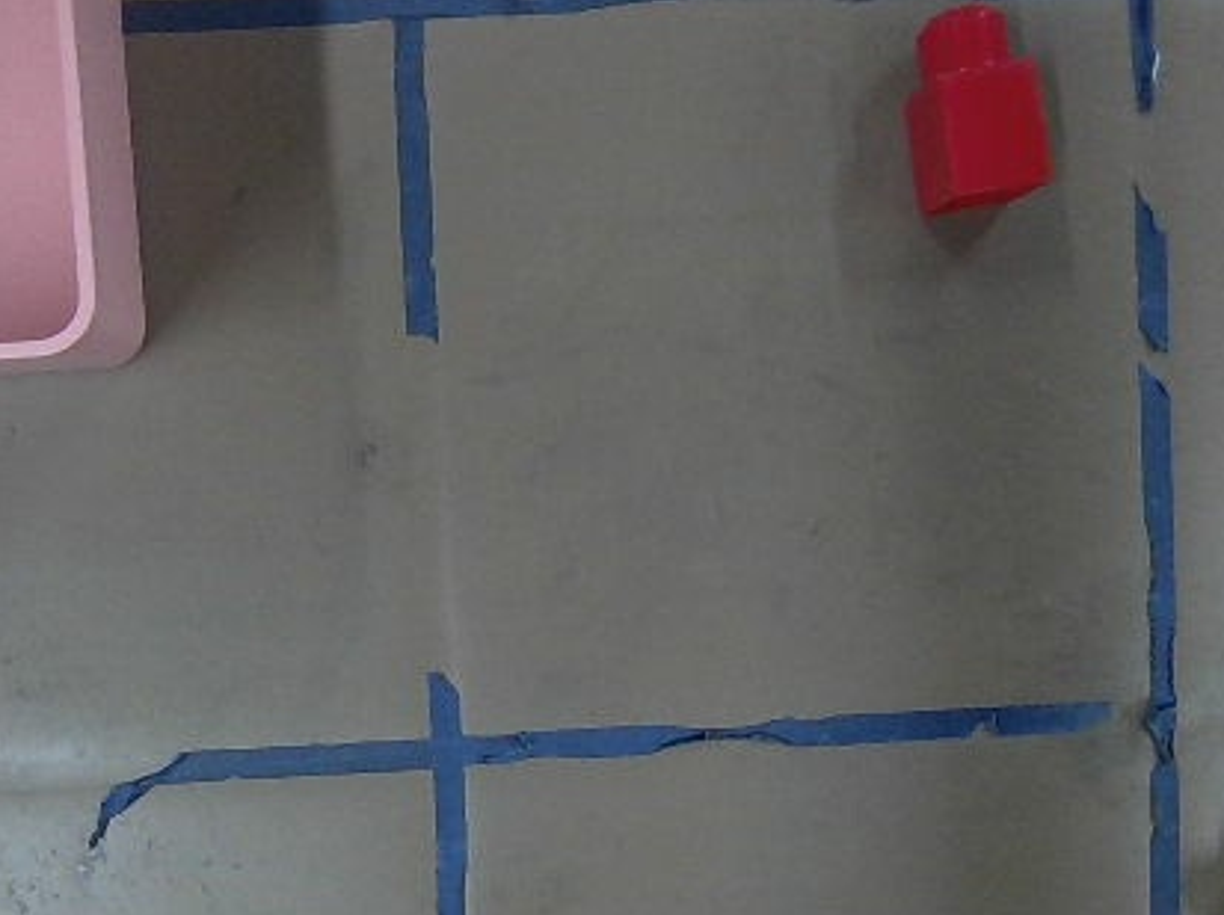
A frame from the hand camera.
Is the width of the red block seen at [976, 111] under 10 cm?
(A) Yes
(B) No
(A) Yes
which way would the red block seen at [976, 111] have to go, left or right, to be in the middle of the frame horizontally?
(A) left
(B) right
(A) left
